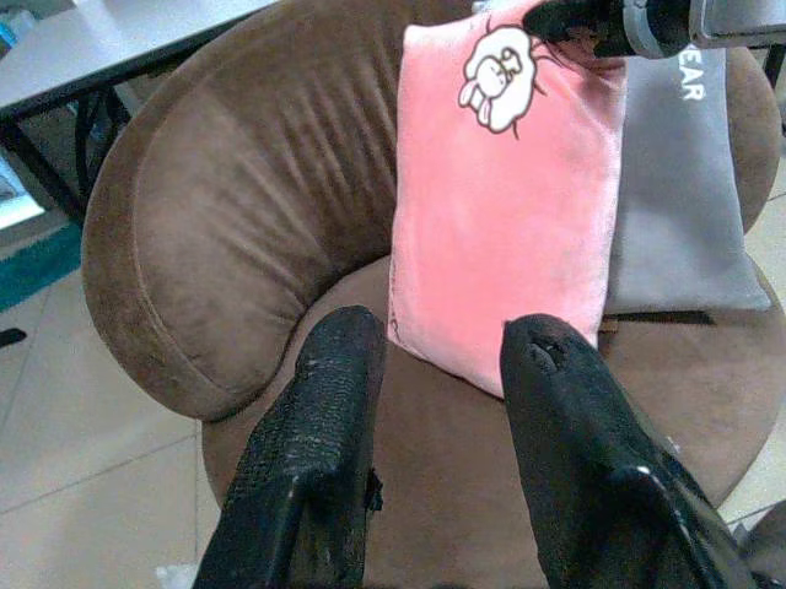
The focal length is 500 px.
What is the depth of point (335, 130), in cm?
73.7
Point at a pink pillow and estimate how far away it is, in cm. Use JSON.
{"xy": [511, 119], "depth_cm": 46.5}
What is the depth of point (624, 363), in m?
0.58
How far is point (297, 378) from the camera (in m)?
0.08
